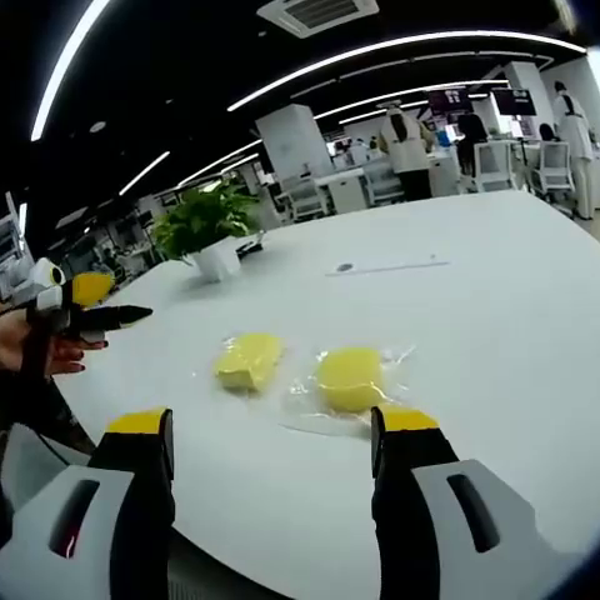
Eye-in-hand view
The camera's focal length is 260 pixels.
Q1. In a re-render with exponential distance fog, which would show stronger contrast, the square yellow silicone block at column 246, row 368 or the potted plant?
A1. the square yellow silicone block

Q2. After turning the picture upside down, would the potted plant end up nearer the bottom edge than the square yellow silicone block at column 246, row 368?
A2. yes

Q3. Laying a cloth over one half of the frame, left or right, which half leaves the potted plant covered?
A3. left

Q4. If a fog effect that thickens with distance were added to this image, which of the square yellow silicone block at column 246, row 368 or the potted plant would look more washed out?
A4. the potted plant

Q5. Turning the picture 90 degrees anticlockwise into portrait, which half would hold the potted plant, the bottom or top?
A5. bottom

